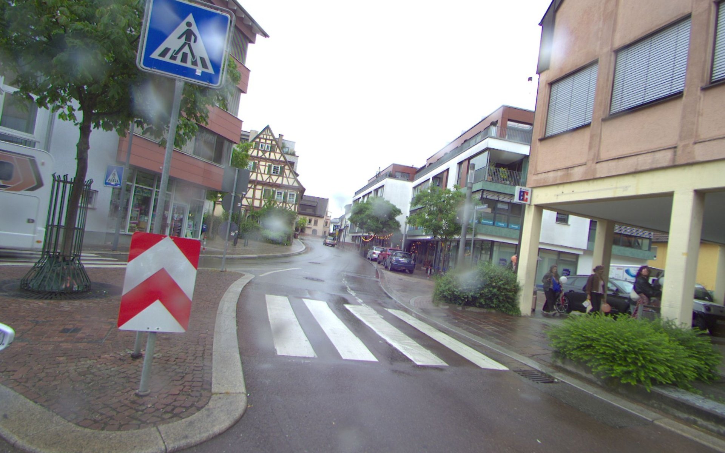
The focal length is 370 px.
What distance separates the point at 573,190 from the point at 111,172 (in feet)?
50.1

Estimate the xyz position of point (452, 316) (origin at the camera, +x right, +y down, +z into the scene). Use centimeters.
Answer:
(246, 215, 1041)

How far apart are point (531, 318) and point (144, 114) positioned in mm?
10367

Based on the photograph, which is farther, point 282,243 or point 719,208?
point 282,243

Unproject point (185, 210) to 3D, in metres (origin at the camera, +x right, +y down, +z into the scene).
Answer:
(-9.59, -1.38, 19.98)

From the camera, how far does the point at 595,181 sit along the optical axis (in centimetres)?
867

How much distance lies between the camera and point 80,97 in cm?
604

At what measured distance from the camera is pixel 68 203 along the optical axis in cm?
631

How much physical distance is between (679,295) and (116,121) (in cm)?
1104

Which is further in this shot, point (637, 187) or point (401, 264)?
point (401, 264)

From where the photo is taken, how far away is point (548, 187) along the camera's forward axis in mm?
10050

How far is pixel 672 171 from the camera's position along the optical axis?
23.3 feet

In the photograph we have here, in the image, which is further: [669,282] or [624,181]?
[624,181]

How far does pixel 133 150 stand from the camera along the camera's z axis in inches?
619

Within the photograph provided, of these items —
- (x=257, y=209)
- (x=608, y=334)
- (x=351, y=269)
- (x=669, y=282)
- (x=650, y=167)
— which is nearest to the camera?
(x=608, y=334)

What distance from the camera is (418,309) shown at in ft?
32.9

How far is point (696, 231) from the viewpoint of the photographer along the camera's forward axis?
672 cm

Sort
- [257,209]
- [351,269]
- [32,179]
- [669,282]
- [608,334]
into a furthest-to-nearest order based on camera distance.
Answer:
[257,209], [351,269], [32,179], [669,282], [608,334]

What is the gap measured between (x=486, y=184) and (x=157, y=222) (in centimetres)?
2047

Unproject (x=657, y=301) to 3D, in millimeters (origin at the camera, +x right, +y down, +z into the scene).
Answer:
(6404, 1360, 8117)

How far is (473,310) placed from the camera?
34.3 ft

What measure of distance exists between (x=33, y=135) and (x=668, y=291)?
19.2m

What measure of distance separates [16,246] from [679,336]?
532 inches
